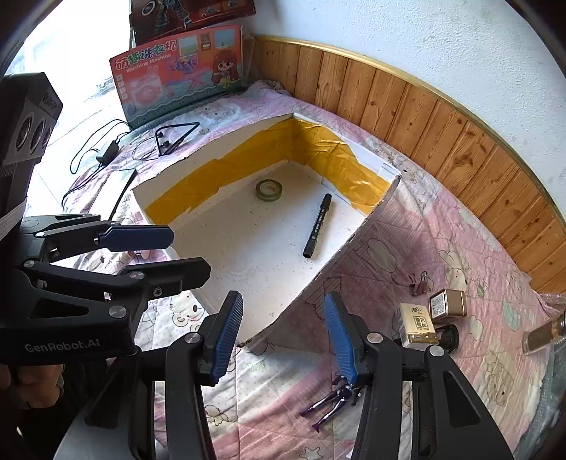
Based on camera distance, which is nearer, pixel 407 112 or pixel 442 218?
pixel 442 218

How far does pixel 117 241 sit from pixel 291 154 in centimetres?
36.8

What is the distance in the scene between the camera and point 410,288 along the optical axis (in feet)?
1.00

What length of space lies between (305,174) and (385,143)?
11.85 inches

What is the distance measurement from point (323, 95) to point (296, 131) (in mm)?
352

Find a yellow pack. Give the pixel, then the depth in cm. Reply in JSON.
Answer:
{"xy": [415, 323], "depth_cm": 23.7}

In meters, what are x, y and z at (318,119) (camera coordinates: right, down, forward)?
(0.104, -0.352, 0.561)

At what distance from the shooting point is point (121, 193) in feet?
1.18

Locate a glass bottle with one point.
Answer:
(544, 336)

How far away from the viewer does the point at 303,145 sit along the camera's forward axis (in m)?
0.38

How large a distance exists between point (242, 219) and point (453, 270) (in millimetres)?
413

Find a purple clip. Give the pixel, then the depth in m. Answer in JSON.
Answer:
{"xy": [419, 288], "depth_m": 0.296}

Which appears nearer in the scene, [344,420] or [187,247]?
[344,420]

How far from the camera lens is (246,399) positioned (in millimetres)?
207

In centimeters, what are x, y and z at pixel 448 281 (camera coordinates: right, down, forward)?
(30.7, 7.8, 31.4)

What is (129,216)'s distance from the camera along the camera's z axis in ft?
1.08

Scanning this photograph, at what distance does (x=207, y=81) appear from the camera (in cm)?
60.1

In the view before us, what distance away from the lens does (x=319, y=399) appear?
21.4 cm

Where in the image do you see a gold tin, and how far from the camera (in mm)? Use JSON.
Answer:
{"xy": [448, 304], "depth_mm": 246}

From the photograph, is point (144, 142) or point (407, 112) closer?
point (407, 112)

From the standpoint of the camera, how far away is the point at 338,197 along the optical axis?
15.52 inches
